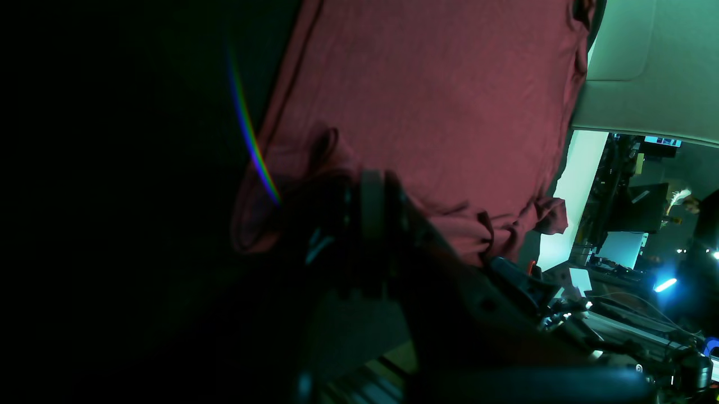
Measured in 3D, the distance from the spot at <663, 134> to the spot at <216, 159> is 0.811 metres.
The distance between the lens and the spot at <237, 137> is 0.142 metres.
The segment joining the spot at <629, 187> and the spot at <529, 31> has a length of 1.586 metres.
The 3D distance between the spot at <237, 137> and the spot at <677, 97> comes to 0.822 metres.
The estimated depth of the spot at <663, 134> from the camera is 0.596 metres.
